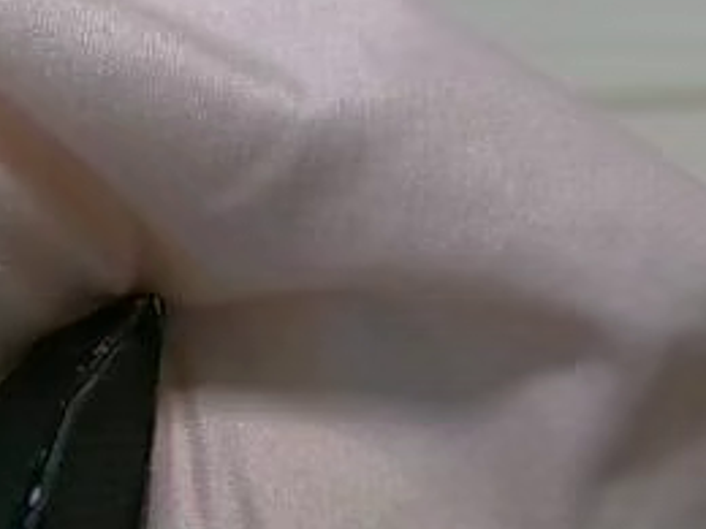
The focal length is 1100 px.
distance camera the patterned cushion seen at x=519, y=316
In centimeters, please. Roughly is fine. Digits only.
not in view
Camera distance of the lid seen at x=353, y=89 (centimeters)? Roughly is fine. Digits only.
lid not visible
